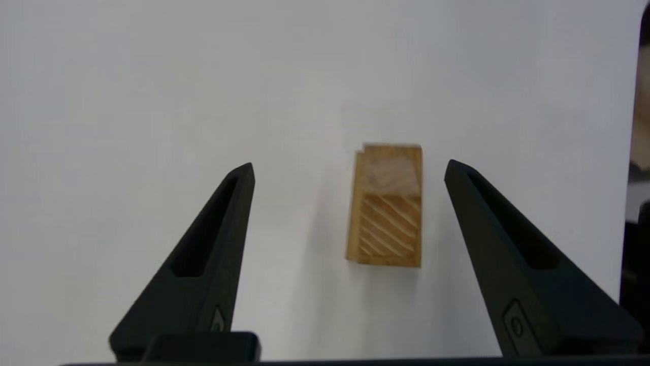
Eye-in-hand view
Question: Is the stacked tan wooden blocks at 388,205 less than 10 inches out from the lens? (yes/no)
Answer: yes

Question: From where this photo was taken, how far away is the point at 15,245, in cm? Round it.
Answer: 22 centimetres

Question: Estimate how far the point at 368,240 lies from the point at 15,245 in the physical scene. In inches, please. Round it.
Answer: 9 inches

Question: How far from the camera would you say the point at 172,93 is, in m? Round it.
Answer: 0.23 metres

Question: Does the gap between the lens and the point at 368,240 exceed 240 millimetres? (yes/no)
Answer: no

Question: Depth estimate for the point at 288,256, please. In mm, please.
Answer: 197 millimetres

